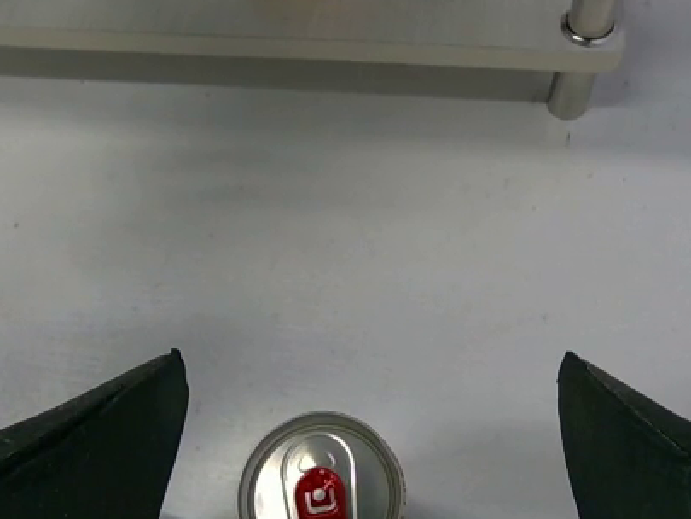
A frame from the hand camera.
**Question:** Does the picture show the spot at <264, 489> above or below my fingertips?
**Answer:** Below

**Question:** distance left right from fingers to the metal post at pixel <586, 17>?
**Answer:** 11 centimeters right

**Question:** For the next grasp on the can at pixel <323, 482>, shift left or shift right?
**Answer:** Left

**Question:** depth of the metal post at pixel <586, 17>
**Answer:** 35 centimeters

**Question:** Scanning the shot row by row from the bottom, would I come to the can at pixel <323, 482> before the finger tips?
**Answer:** Yes

